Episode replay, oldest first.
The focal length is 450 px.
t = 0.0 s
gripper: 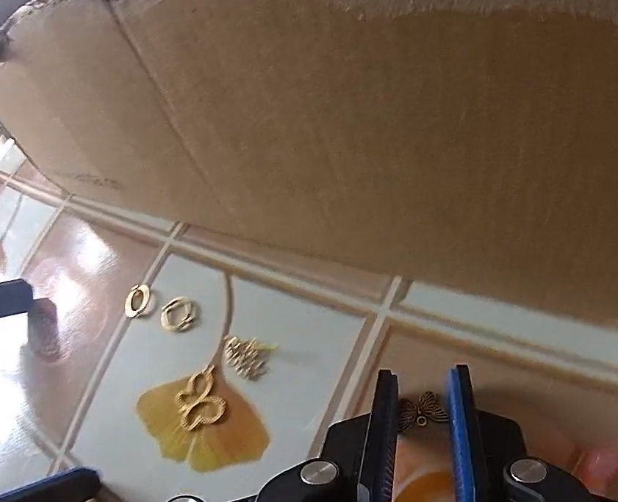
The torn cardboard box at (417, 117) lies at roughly 10.7 centimeters from the camera.
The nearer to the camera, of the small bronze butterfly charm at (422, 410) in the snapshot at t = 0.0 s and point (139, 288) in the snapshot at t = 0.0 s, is the small bronze butterfly charm at (422, 410) in the snapshot at t = 0.0 s.
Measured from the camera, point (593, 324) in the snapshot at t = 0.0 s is 15.2 centimeters away.
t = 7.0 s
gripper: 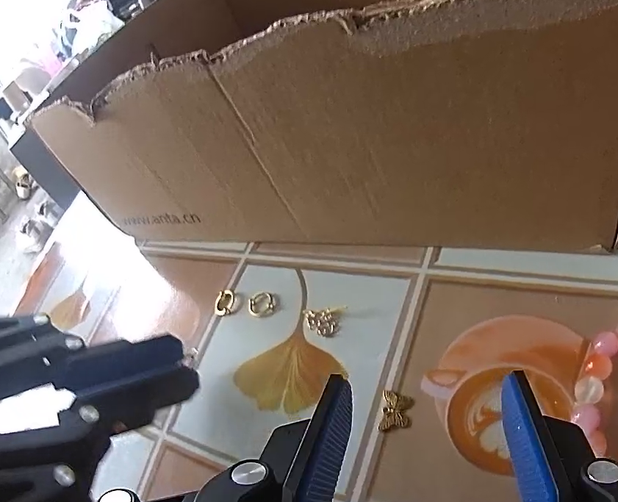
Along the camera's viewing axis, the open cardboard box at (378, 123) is 22.1 centimeters out.
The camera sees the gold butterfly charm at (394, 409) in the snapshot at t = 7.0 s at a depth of 23.2 centimeters.
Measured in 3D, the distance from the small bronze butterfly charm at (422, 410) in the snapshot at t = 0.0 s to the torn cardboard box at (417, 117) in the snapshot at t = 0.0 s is 10.6 centimeters.
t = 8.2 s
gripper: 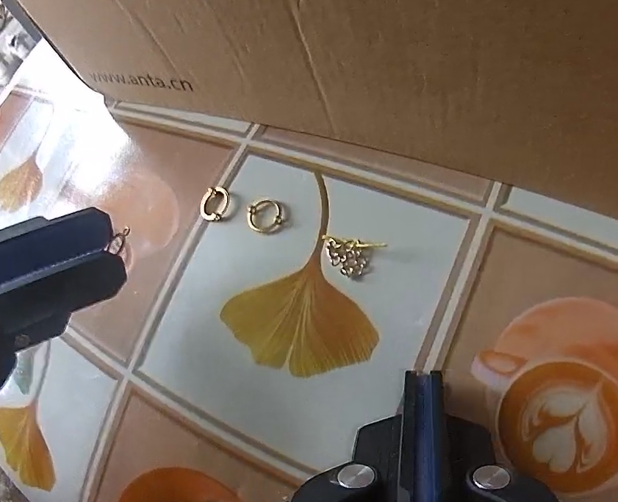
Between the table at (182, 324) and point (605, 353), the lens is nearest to point (605, 353).
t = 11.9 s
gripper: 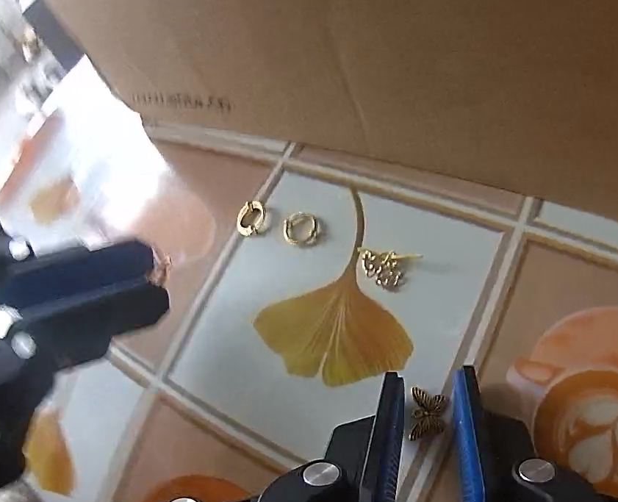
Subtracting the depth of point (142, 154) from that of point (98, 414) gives -5.1 centimeters.
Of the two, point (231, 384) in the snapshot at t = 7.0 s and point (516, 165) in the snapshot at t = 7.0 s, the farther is point (231, 384) in the snapshot at t = 7.0 s.
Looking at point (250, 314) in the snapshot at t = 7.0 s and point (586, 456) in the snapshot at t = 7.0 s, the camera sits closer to point (586, 456) in the snapshot at t = 7.0 s.
